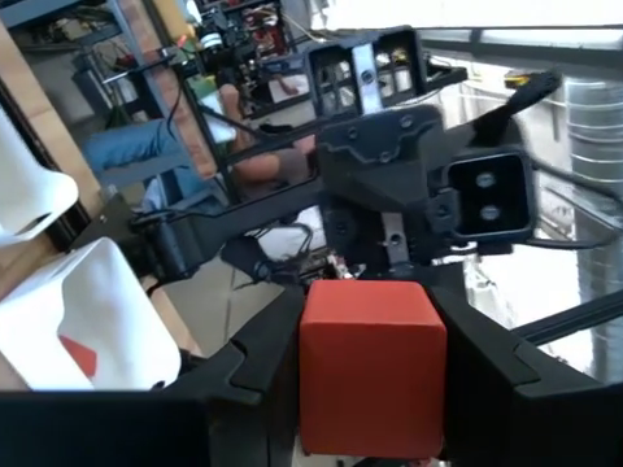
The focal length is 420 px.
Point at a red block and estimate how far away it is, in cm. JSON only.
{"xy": [373, 332], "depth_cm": 8.2}
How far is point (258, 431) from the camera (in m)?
0.062
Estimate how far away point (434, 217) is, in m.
0.231
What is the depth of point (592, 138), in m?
2.441
